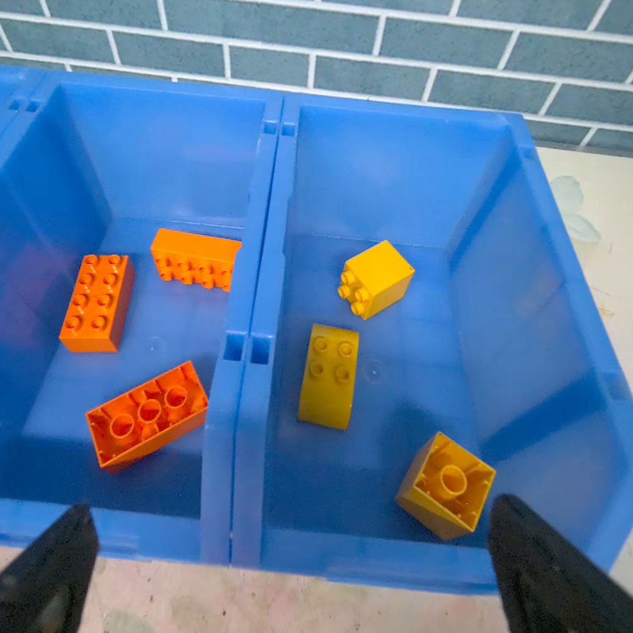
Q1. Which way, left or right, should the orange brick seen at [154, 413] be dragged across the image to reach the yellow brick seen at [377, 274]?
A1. right

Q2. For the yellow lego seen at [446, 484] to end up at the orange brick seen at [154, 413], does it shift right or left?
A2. left

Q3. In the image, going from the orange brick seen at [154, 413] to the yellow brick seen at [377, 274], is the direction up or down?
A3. up

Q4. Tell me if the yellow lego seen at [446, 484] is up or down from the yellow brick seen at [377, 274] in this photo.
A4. down

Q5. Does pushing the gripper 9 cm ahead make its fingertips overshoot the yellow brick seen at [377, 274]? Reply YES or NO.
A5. NO

